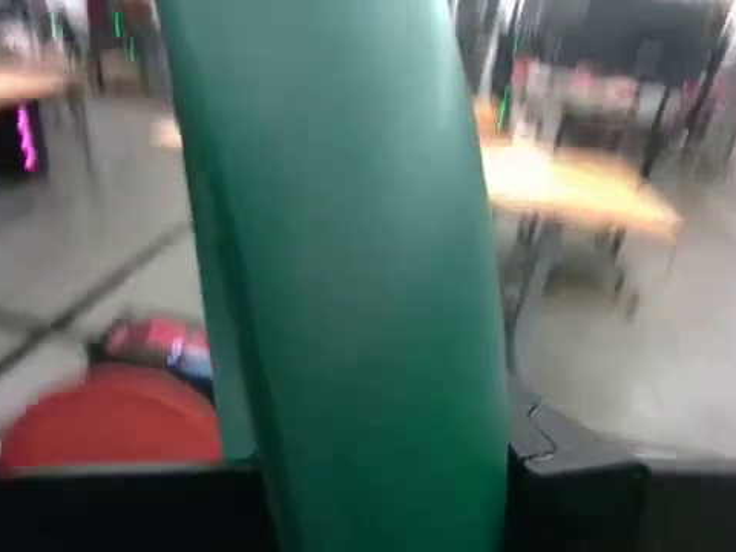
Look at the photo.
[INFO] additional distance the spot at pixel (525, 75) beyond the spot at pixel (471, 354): 2.46m
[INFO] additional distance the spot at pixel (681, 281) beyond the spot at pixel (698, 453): 1.14m
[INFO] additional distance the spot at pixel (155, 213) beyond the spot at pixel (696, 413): 0.96m
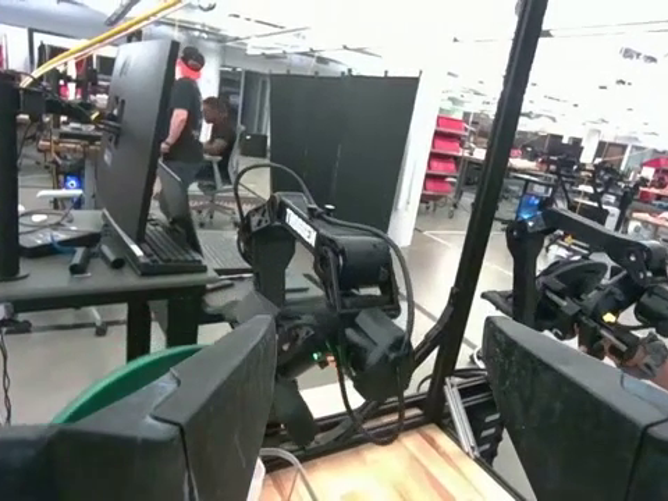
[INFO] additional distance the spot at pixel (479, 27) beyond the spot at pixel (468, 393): 4.27m
